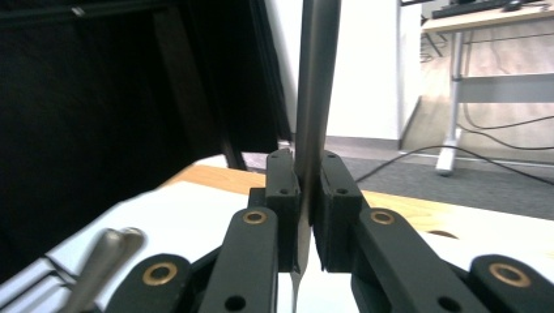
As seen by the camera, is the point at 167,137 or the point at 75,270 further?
the point at 167,137

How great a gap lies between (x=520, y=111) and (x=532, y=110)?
0.06 metres

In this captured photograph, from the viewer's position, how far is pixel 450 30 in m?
1.15

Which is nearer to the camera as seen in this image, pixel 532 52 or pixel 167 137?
pixel 167 137

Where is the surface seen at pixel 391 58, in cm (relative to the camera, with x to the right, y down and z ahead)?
(61.9, -52.9, 152.5)

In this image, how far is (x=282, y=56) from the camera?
6.143ft

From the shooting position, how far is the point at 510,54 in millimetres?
2593

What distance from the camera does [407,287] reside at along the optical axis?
0.168 feet

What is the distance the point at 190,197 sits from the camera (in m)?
0.54

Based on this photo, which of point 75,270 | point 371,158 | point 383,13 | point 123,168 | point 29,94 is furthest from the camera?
point 371,158

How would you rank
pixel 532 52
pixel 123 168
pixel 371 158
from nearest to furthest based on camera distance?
pixel 123 168 → pixel 371 158 → pixel 532 52

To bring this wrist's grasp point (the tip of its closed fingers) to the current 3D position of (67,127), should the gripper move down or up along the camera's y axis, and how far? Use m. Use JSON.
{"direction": "up", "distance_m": 0.120}

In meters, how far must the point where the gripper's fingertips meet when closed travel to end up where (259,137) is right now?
1.50

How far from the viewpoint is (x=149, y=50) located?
134.5 centimetres

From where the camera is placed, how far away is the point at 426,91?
2.49m

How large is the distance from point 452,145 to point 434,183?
0.34 m

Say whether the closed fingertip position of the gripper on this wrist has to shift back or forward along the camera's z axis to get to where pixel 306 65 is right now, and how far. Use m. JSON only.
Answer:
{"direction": "back", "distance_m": 0.038}

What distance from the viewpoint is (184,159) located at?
1596 millimetres

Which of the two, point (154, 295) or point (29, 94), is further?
point (29, 94)

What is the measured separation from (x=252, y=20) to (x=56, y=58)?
31.15 inches

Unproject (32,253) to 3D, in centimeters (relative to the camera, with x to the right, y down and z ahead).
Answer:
(-92.1, 36.9, 106.3)

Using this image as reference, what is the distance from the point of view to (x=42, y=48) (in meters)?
1.02

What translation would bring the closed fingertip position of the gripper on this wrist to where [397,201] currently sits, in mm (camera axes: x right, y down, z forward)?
(180, 64, 329)

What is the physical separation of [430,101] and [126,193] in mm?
2285

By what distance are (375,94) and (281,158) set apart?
67.19 inches

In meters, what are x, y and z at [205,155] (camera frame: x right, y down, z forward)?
(-0.421, -0.001, 1.695)

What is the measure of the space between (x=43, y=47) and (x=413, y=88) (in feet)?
6.71
